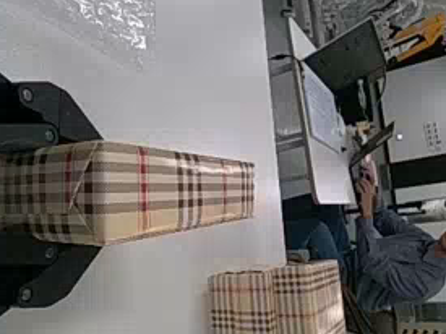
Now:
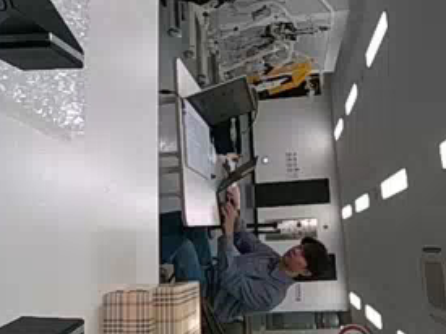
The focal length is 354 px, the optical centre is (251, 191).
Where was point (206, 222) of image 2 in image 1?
[340, 200]
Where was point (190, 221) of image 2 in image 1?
[322, 198]
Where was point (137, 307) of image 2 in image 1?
[250, 294]
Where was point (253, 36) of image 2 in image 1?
out of view
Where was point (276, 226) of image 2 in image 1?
[420, 206]
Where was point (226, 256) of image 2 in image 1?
[366, 239]
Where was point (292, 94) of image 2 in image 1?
[426, 57]
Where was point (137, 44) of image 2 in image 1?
out of view
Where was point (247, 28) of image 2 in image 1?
out of view
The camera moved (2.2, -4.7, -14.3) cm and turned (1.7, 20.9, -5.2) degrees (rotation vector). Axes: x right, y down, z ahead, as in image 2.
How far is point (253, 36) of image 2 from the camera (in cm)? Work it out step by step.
In image 1: out of view, so can't triangulate
Estimated depth ≈ 511.4 cm
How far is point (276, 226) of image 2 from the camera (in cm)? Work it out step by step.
In image 1: (420, 206)
Lens distortion: small
Corrected for the turn = (420, 206) rotated by (-1.7, -20.9, 5.2) degrees = (278, 223)
Shift in y = 223 - 226 = -3 px, too small to triangulate
Estimated depth ≈ 781.4 cm
